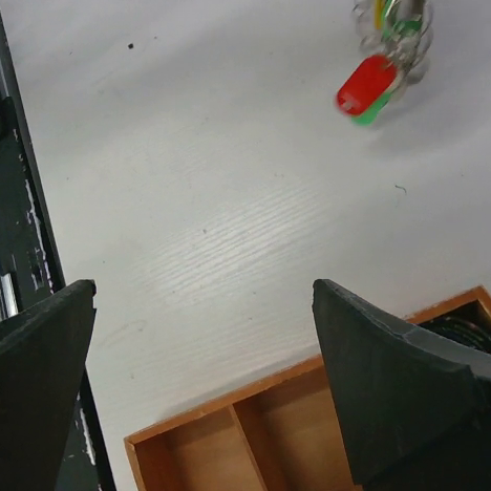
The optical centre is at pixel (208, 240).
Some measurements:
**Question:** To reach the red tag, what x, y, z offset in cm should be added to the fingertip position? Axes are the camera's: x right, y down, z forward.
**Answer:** (10.2, -11.6, 9.7)

